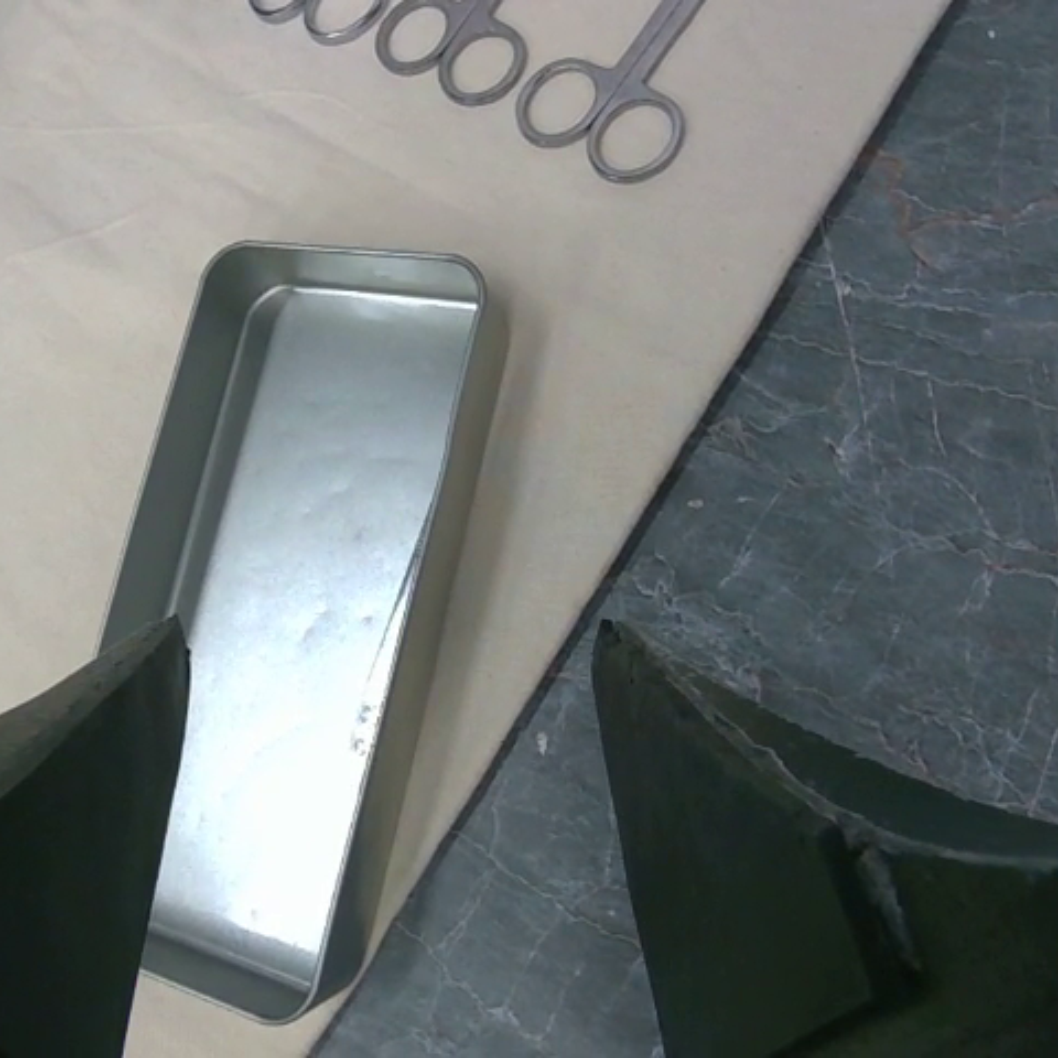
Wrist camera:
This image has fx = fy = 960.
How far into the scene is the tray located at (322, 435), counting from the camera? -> About 287 mm.
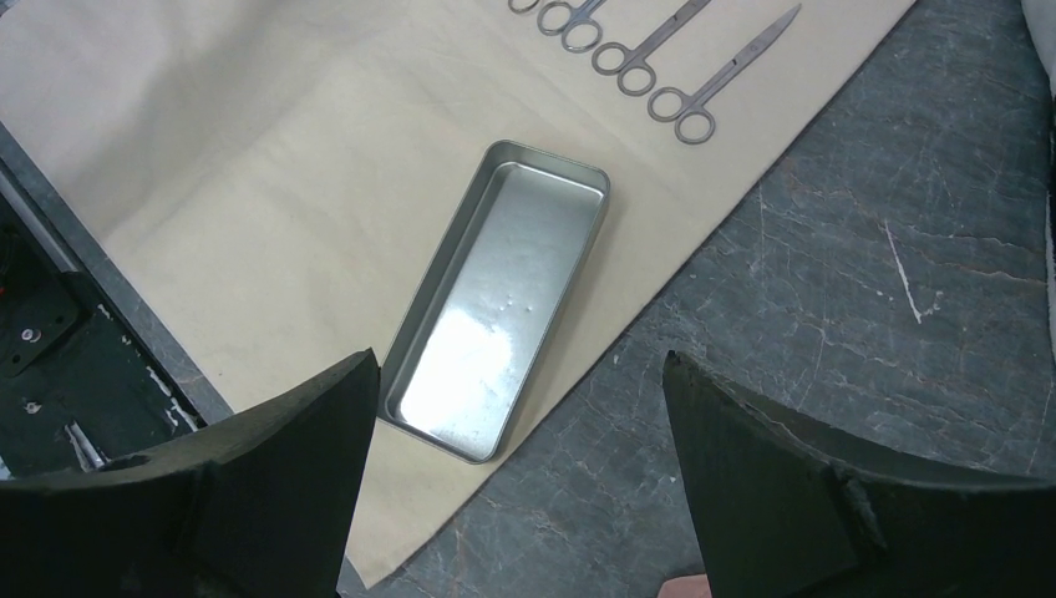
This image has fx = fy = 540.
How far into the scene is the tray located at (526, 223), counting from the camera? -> About 374 mm.
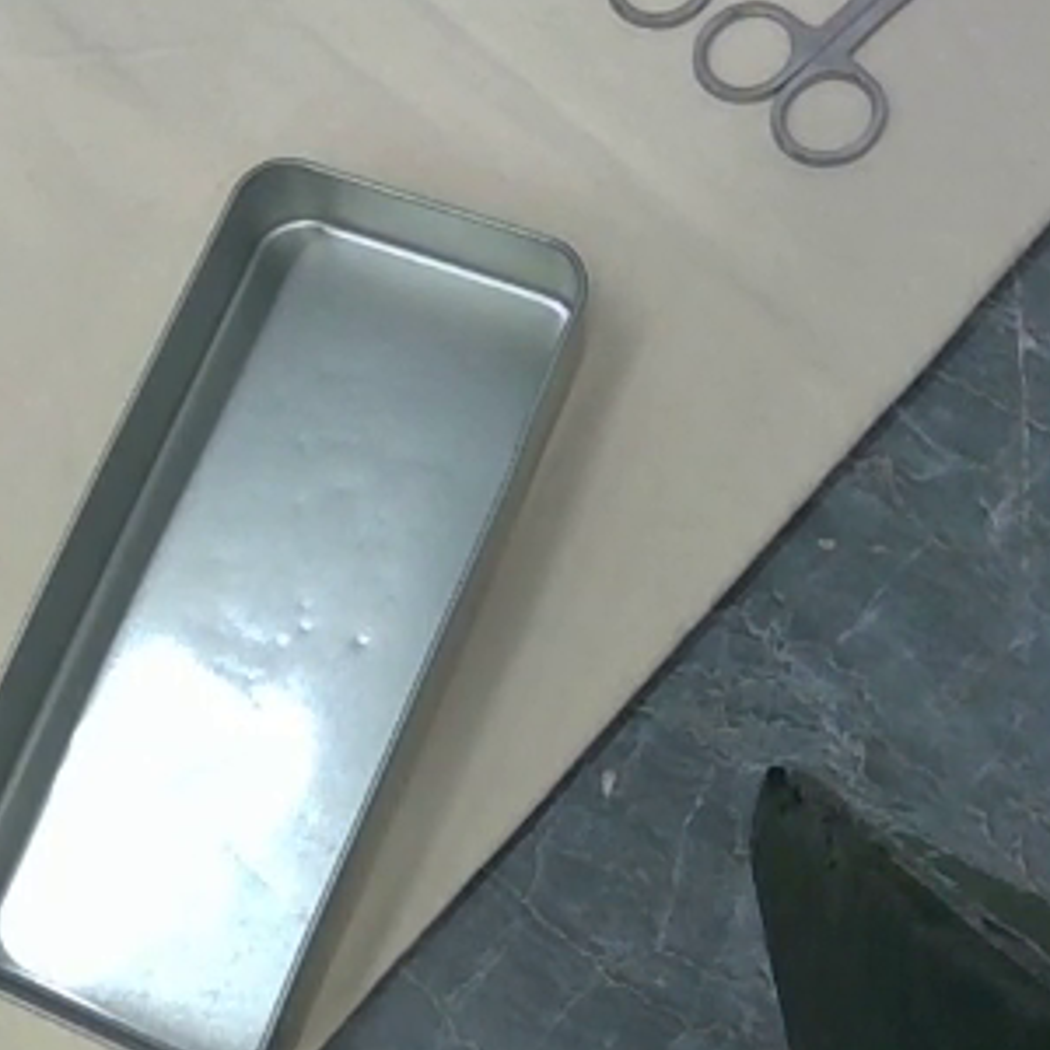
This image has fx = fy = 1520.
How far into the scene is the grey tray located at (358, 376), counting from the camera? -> About 369 mm.
